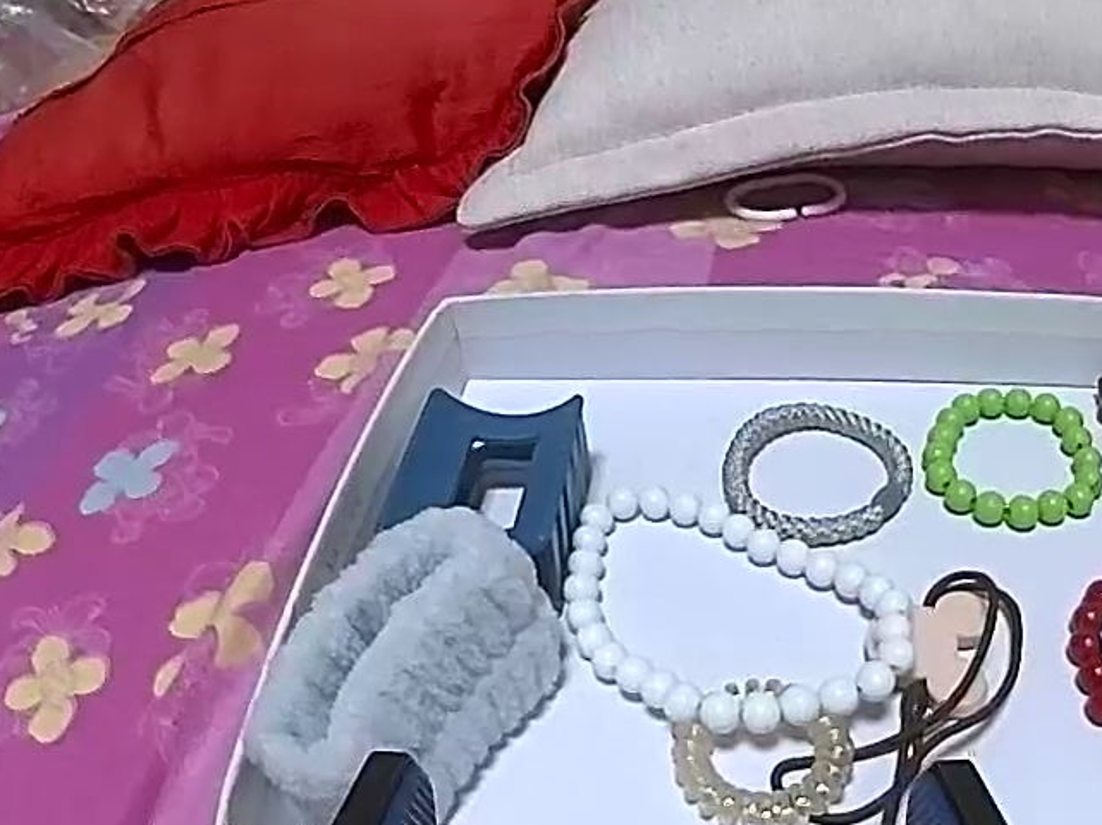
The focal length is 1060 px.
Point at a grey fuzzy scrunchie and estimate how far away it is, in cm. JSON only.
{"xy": [404, 671], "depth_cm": 22.2}
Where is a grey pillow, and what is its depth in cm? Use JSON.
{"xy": [901, 61], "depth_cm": 40.2}
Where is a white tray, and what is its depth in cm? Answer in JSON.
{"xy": [506, 325], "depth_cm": 35.3}
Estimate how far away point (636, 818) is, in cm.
23.9
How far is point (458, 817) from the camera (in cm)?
24.2
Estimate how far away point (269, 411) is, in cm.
36.9
